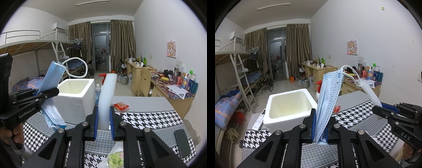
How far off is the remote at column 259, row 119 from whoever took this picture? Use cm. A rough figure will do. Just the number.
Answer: 34
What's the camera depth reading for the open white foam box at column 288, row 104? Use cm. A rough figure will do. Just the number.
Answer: 34
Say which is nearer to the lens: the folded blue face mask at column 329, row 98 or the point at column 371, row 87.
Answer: folded blue face mask at column 329, row 98
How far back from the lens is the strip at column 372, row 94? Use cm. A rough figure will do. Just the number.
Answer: 14
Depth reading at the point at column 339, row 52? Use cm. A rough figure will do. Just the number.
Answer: 176
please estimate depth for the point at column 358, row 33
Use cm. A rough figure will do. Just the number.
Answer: 109
